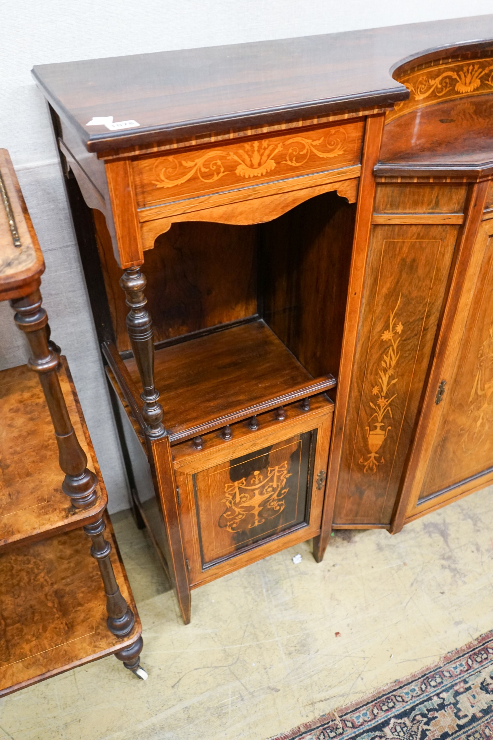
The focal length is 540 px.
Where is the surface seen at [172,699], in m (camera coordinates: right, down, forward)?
(-0.19, 0.87, 1.42)

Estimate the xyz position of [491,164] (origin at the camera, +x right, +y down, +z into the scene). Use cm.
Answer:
(46, -39, 102)

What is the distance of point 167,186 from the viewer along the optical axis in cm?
85

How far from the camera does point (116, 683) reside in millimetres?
1457

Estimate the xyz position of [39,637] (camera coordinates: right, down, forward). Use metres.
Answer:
(-0.49, 0.63, 1.28)

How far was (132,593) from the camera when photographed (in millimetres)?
1407

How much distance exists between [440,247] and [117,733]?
1.41 m

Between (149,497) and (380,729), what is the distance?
32.8 inches

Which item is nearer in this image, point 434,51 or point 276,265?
point 434,51

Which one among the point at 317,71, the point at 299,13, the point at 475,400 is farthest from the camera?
the point at 475,400

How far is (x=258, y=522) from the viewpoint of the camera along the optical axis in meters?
1.48

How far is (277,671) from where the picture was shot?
147cm

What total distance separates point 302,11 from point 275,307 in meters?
0.71

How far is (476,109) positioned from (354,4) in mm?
395

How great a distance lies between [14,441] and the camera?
3.72 ft

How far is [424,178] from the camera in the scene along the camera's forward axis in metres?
1.04

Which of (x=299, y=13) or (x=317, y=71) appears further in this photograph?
(x=299, y=13)

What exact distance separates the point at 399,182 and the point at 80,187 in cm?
63

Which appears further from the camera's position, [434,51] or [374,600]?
[374,600]

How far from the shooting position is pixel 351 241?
1.10 m

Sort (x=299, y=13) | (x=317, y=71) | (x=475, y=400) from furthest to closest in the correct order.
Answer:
1. (x=475, y=400)
2. (x=299, y=13)
3. (x=317, y=71)

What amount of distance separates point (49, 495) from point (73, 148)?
649mm

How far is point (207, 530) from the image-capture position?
1389 mm
